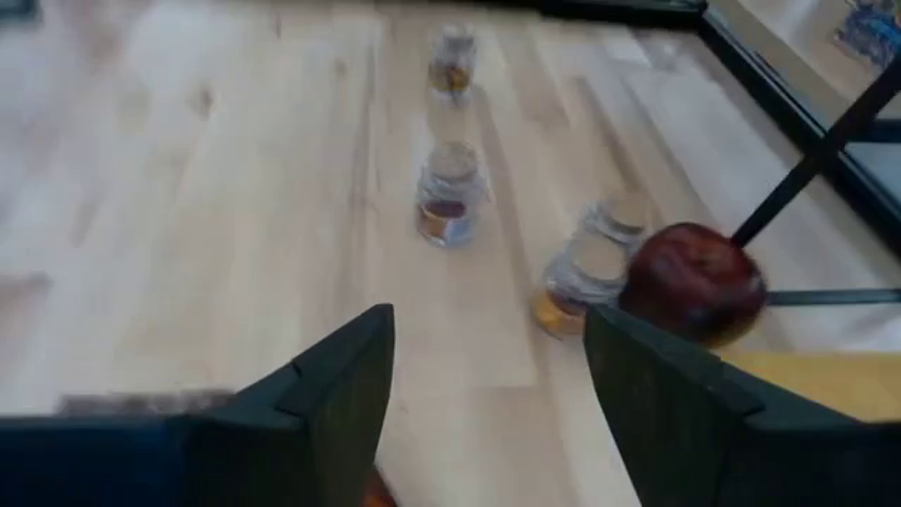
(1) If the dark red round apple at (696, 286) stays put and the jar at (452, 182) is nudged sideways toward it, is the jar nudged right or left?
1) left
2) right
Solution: 2
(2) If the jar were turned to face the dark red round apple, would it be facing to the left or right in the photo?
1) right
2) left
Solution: 1
